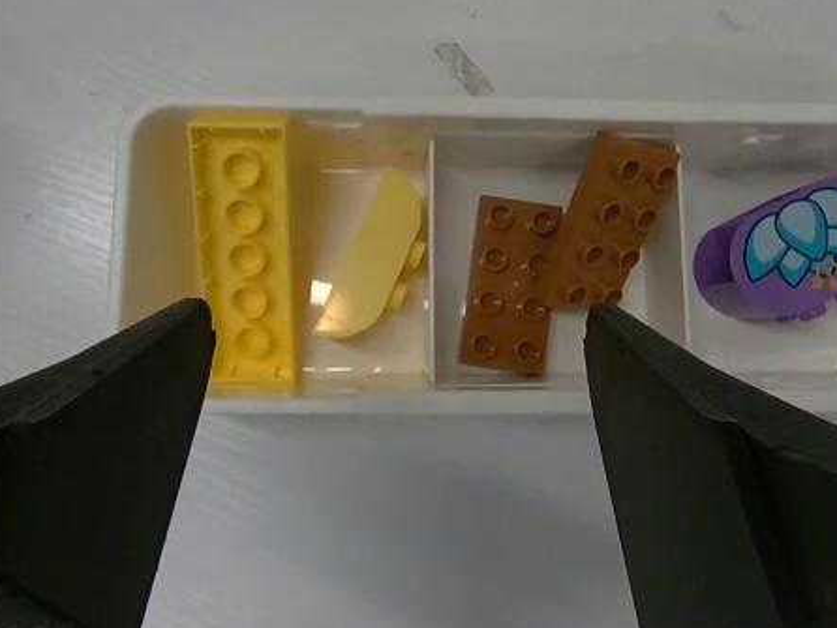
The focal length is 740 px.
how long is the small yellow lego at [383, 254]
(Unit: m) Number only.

0.054

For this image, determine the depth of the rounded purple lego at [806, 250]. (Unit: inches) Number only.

10.1

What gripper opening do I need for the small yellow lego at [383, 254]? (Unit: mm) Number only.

21

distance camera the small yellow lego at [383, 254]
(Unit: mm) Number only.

249

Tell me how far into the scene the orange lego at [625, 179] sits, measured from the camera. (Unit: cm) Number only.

24.4

